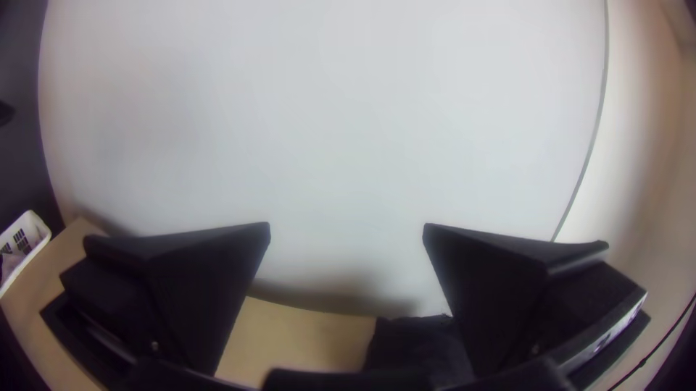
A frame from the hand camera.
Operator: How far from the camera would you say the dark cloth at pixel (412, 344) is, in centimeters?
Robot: 30.2 centimeters
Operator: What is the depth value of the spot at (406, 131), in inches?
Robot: 17.2 inches
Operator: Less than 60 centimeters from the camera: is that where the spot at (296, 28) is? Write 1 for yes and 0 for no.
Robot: 1
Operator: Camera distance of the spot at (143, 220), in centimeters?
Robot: 56.3 centimeters
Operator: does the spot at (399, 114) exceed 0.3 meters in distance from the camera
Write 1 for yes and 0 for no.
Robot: 1
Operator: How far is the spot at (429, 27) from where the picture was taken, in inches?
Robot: 14.3 inches
